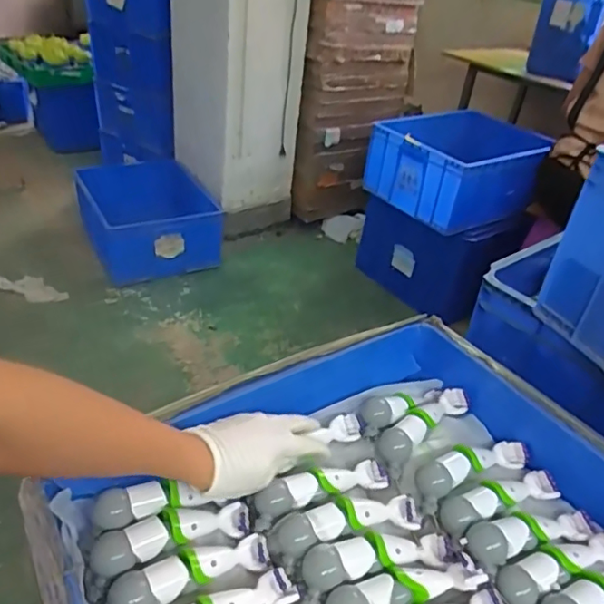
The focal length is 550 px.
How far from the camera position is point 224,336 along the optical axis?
5.592ft

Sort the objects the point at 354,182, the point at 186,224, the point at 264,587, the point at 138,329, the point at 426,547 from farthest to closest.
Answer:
the point at 354,182
the point at 186,224
the point at 138,329
the point at 426,547
the point at 264,587

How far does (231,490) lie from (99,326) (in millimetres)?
1367

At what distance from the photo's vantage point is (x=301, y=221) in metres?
2.336

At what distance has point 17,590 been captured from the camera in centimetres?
103.3

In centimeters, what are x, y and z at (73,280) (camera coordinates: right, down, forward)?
(-78.4, -7.3, 187.3)

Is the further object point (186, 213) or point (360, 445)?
point (186, 213)

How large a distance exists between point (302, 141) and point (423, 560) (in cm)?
185.8

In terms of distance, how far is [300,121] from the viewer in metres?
2.082

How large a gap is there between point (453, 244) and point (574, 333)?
1163 millimetres

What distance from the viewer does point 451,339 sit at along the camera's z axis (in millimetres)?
670

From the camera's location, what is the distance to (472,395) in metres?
0.663

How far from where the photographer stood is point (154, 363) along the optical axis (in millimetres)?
1636

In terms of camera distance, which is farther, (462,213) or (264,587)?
(462,213)

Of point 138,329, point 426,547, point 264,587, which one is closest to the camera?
point 264,587

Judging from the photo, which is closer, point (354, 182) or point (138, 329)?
point (138, 329)

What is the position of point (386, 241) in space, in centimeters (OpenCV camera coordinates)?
(31.0, -22.1, 200.4)

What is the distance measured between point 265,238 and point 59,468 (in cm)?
191.0

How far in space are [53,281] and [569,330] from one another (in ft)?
5.550

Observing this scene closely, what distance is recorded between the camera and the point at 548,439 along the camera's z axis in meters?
0.619

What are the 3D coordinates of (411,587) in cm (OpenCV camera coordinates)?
(9.0, 23.6, 45.2)

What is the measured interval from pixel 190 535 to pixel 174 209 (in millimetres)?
1526

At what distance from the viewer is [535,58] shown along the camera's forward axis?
207.0 centimetres
